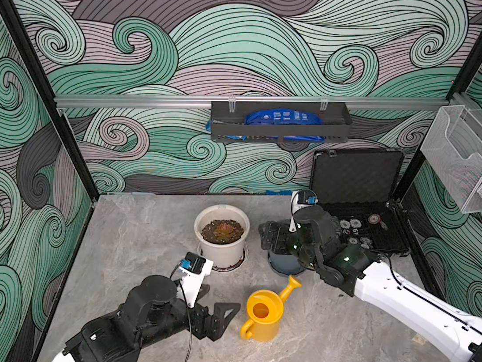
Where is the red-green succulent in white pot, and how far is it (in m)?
(218, 231), 0.979 m
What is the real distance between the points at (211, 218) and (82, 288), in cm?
44.7
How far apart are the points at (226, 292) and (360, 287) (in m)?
0.52
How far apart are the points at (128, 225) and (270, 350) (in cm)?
64.2
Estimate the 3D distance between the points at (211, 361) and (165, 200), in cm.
62.3
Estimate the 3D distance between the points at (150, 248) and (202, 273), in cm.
54.6
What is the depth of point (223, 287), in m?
0.98
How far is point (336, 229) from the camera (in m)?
1.08
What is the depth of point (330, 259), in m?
0.60
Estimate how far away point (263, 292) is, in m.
0.84
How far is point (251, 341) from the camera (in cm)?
87.4
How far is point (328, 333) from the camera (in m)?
0.89
